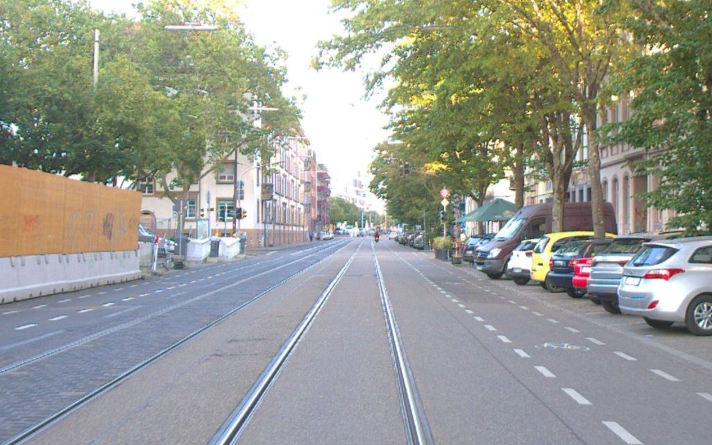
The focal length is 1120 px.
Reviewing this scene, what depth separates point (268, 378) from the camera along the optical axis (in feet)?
39.5

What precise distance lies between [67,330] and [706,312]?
10.4m

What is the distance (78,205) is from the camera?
3221 cm

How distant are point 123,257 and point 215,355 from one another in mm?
24391

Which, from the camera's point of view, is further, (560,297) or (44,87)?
(44,87)

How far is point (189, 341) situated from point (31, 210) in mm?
12824

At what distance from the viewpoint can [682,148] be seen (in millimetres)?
20280

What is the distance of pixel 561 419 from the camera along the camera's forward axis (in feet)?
31.1

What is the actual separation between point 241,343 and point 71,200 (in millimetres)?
16835

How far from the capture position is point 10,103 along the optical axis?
43.8m

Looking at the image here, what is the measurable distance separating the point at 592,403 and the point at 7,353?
8.08 meters

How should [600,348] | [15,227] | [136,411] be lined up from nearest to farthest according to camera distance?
[136,411] < [600,348] < [15,227]

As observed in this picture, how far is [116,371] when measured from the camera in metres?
12.8

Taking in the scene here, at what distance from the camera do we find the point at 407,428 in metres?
8.87

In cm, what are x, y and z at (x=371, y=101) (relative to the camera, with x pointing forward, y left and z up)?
(4168, -58, 429)

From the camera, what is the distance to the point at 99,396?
11.1 meters

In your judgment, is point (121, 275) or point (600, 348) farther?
point (121, 275)

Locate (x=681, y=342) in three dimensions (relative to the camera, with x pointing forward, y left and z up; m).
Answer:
(16.40, -4.82, -1.69)

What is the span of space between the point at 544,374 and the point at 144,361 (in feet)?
16.0

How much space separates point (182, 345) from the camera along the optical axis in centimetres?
1583

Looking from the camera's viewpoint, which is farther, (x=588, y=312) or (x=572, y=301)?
(x=572, y=301)

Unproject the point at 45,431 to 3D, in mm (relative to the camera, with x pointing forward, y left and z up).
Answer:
(8996, 2466, -1583)

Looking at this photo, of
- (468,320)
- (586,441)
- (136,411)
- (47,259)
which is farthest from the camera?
(47,259)
